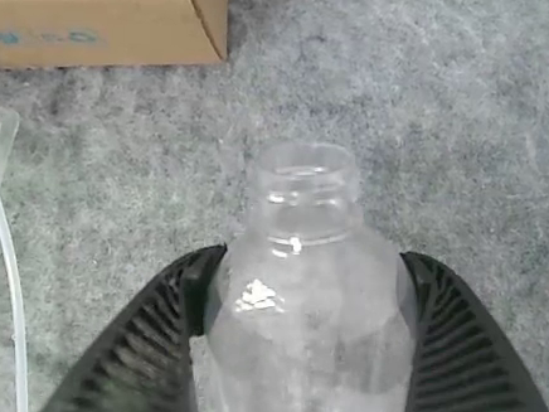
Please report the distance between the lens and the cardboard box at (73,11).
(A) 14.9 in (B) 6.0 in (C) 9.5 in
B
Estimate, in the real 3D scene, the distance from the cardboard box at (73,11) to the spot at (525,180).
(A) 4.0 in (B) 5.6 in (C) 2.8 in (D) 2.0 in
B
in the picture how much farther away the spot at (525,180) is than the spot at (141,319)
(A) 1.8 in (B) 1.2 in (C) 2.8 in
C
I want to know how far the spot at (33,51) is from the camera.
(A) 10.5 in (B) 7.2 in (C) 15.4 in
B
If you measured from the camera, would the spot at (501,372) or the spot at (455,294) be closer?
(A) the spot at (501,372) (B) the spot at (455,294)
A
